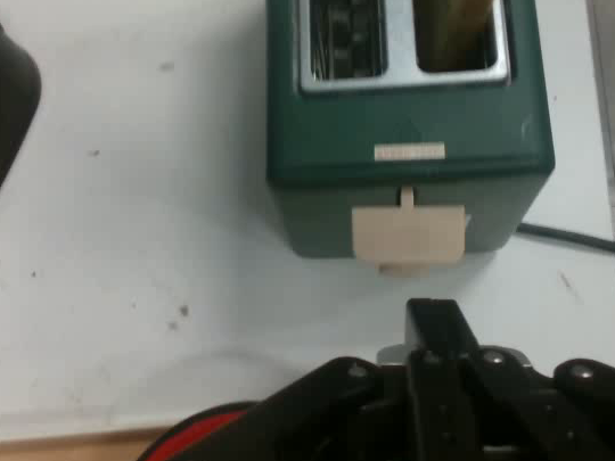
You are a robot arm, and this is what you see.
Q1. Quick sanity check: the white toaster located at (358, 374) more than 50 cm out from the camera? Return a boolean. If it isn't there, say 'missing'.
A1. missing

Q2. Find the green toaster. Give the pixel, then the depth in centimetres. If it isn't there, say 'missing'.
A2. (412, 157), 29.3 cm

